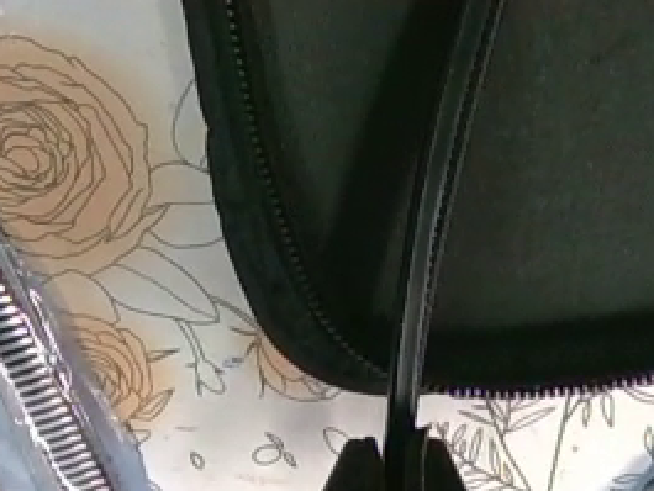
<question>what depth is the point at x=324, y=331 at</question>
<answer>It's roughly 15.3 centimetres from the lens.</answer>
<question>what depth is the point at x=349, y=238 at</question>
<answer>It's roughly 15.1 centimetres from the lens.</answer>
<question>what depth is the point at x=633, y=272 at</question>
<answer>It's roughly 15.7 centimetres from the lens.</answer>
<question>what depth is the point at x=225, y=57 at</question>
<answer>It's roughly 13.5 centimetres from the lens.</answer>
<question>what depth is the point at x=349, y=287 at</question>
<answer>It's roughly 15.4 centimetres from the lens.</answer>
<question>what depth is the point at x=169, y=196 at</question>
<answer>It's roughly 15.8 centimetres from the lens.</answer>
